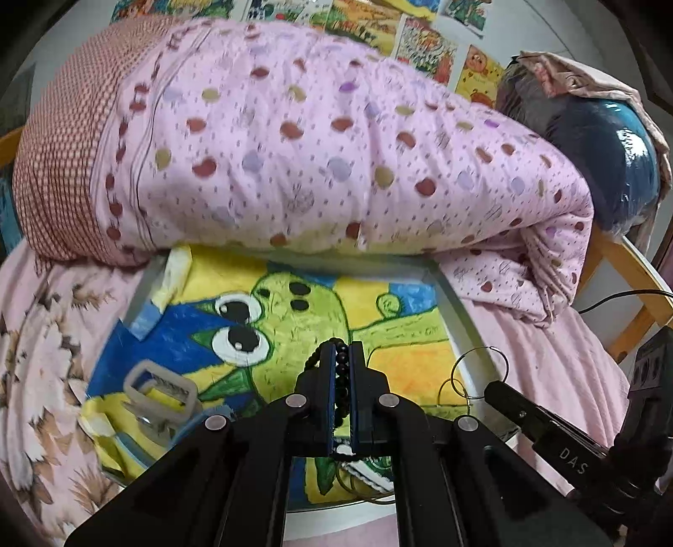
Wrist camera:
- pixel (497, 102) depth from viewpoint: 0.522 m
- distance from camera to pixel (412, 333): 0.278 m
- true distance pixel (338, 99) to pixel (412, 333): 0.254 m
- front-most of pixel (136, 248), pixel (391, 329): pixel (136, 248)
- line length pixel (391, 329) to pixel (497, 102): 0.772 m
